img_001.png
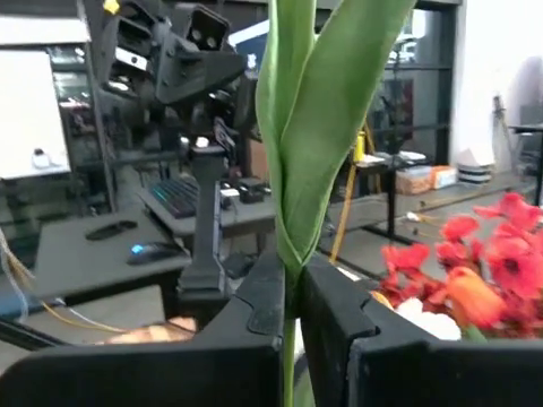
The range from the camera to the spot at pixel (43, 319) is ninety-three inches.
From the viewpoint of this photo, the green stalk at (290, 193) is four inches away.
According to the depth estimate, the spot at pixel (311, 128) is four inches from the camera.
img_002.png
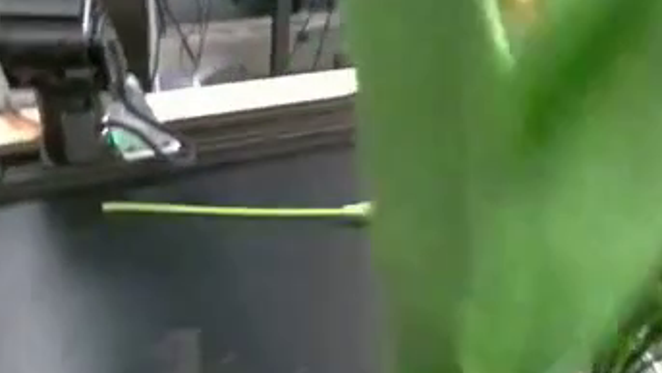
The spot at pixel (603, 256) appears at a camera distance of three inches.
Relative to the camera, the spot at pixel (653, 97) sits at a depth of three inches.
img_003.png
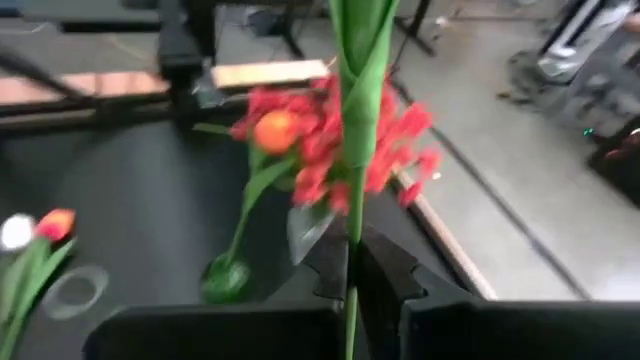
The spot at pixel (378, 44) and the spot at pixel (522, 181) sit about one hundred two inches from each other.
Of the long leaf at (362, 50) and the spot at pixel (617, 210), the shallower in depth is the long leaf at (362, 50).
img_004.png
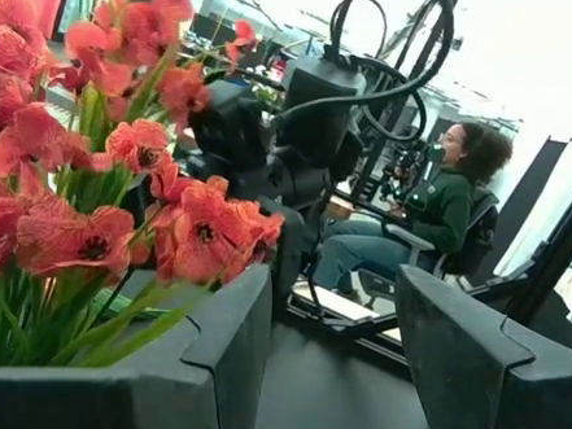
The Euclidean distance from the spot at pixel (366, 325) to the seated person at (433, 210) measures sixty-one inches.
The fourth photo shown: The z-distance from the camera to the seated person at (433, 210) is eighty-three inches.
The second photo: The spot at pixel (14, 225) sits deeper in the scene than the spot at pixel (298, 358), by four inches.
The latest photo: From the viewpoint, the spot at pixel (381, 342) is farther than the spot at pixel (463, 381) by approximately twenty-six inches.
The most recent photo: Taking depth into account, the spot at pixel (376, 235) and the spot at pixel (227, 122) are eighty inches apart.
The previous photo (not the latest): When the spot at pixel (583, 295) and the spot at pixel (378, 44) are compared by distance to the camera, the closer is the spot at pixel (378, 44).
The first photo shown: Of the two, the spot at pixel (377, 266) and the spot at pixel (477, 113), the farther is the spot at pixel (477, 113).
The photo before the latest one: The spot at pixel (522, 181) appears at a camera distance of eighty-nine inches.
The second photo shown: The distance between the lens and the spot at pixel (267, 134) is twenty-five inches.
